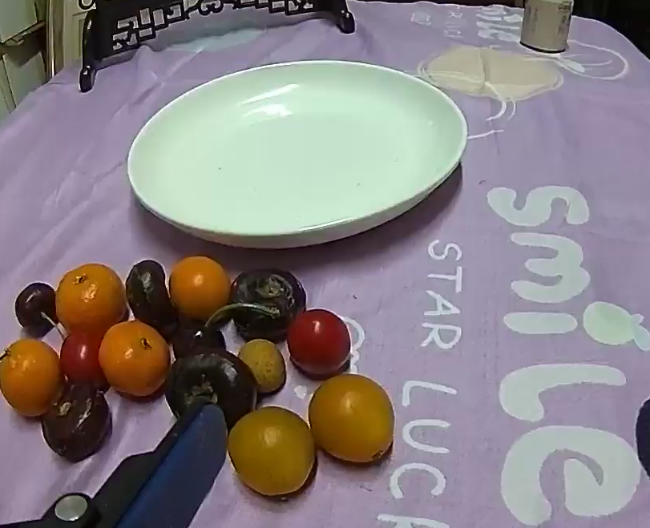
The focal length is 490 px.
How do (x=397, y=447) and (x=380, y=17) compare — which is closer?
(x=397, y=447)

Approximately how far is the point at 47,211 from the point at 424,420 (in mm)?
337

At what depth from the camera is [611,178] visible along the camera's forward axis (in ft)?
1.098

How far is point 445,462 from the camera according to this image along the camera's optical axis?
7.77 inches

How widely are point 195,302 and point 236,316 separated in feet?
0.078

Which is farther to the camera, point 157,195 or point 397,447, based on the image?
point 157,195

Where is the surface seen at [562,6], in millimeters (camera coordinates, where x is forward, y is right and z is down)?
(515, 287, -335)

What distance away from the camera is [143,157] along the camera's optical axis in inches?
14.04

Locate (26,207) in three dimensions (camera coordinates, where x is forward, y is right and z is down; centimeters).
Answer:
(37.4, -26.7, -4.7)

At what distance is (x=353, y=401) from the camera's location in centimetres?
19.4

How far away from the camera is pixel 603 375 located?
21.5 cm

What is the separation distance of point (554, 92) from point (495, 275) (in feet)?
0.948

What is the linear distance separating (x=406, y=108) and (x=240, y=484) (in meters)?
0.325

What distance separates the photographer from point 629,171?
33.9cm

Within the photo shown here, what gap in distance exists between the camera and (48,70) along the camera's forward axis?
1388 mm

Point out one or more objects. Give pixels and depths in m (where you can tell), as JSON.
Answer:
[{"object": "can", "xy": [547, 15], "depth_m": 0.528}, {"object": "orange", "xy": [351, 417], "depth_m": 0.191}, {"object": "empty white plate", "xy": [185, 211]}]

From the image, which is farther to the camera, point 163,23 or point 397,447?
point 163,23

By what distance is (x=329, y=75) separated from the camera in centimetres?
44.4
